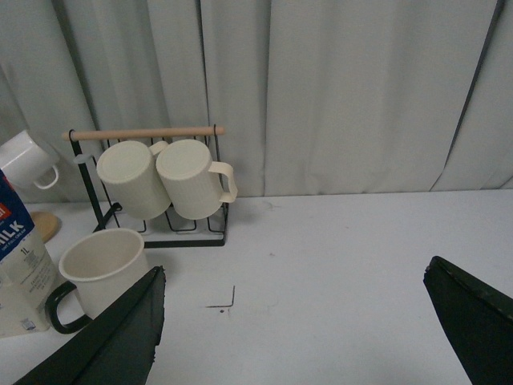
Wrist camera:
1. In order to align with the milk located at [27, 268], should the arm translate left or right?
left
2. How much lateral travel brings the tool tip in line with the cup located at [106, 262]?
left by 20.9 cm
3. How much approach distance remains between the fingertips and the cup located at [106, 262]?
24.5 cm
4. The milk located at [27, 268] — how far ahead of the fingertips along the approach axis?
19.5 cm
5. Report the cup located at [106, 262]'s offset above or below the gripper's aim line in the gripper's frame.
down by 21.8 cm
